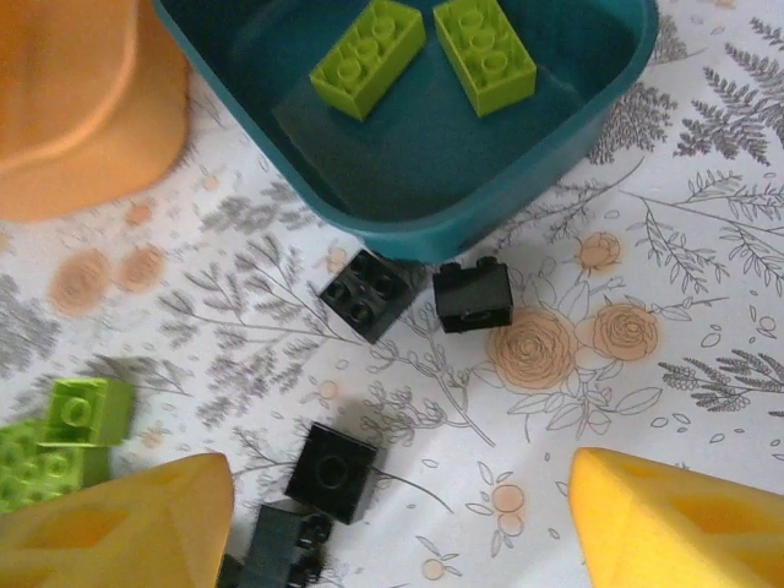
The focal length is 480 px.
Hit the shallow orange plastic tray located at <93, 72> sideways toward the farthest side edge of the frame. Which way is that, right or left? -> right
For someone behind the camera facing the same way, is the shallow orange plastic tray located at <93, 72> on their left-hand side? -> yes
